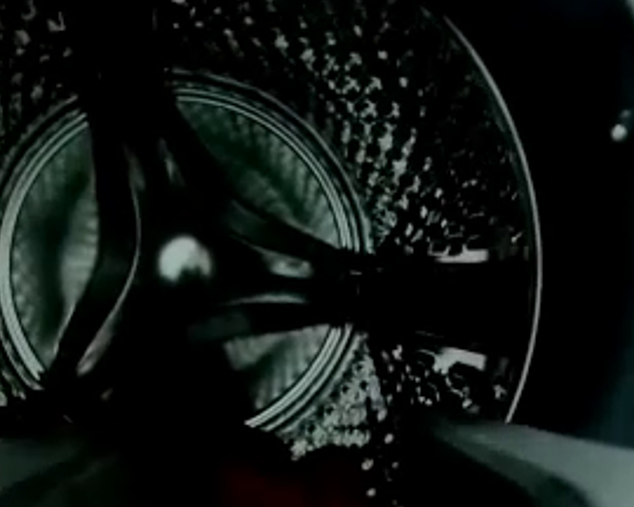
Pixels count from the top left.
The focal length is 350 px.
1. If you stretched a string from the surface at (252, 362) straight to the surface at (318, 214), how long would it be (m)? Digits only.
0.230
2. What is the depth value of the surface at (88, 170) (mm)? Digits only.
392
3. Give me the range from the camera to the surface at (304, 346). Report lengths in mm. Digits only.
496
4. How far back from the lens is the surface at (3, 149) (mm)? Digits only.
317
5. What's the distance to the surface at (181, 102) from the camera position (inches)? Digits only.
17.6
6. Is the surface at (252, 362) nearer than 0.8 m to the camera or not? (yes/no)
Yes.
